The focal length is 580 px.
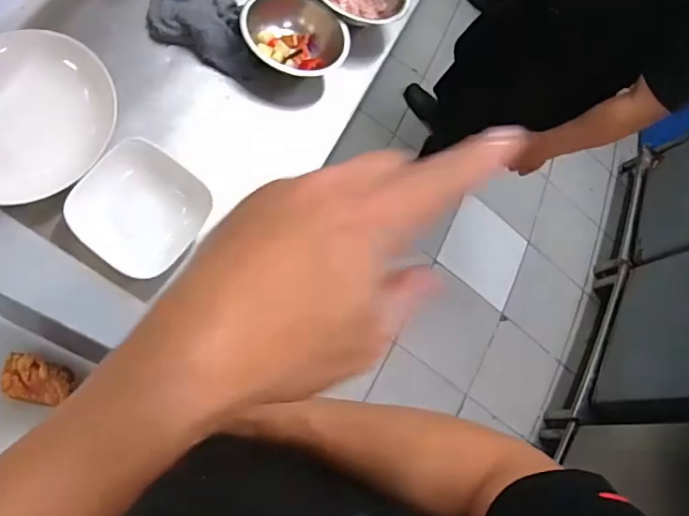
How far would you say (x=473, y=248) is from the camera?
6.410 ft

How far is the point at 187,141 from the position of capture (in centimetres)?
73.4

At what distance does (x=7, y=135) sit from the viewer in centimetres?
59.0

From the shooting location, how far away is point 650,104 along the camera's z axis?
0.991 m

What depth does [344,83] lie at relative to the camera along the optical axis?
855mm

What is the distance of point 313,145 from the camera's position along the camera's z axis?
830 mm

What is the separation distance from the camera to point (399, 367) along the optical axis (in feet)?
5.625

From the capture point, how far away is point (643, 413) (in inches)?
71.87
